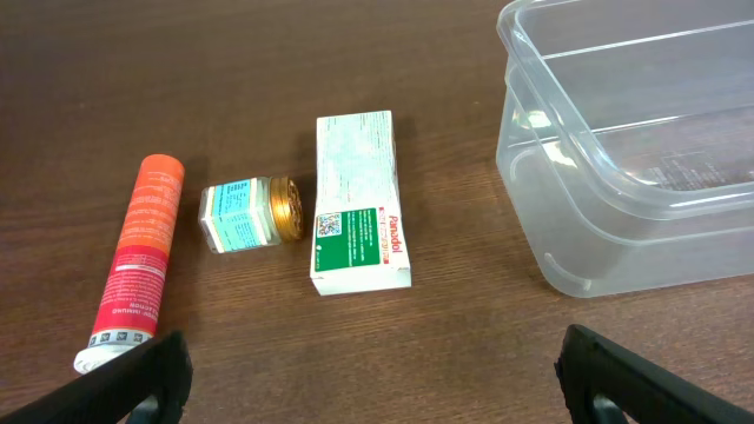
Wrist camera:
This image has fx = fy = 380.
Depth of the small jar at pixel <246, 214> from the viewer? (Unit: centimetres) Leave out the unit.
21.2

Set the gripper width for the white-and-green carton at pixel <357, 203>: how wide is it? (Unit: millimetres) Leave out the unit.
47

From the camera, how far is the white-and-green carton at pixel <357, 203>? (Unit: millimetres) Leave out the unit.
215

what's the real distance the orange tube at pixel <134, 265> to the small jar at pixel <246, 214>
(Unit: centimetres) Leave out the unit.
6.7

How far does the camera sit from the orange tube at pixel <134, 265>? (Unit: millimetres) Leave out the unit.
209

